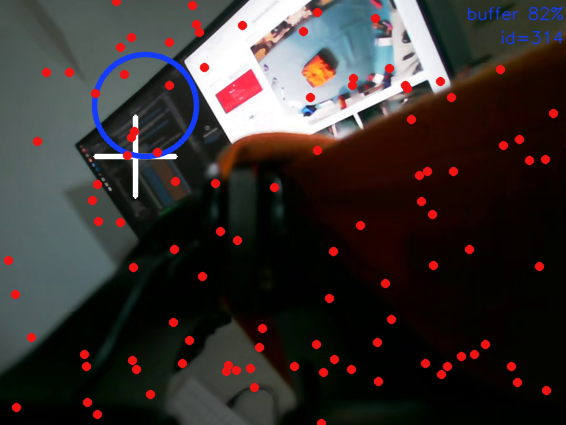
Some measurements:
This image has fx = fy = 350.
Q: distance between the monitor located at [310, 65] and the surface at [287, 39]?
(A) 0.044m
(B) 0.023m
A
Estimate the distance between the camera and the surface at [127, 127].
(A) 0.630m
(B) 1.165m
A
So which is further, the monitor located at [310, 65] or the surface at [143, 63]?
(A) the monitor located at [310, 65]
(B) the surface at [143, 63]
B
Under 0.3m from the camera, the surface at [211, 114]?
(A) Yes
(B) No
B
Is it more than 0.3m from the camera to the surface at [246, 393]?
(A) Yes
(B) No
A
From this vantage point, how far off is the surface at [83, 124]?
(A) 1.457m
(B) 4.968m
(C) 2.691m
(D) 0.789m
D
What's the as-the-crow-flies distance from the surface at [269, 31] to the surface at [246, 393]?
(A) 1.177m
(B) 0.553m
B
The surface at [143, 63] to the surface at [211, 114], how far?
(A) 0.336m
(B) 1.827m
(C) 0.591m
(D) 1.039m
A
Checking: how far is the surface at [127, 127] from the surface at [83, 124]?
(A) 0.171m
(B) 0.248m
B
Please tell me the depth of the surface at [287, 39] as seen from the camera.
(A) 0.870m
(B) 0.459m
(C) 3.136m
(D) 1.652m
B
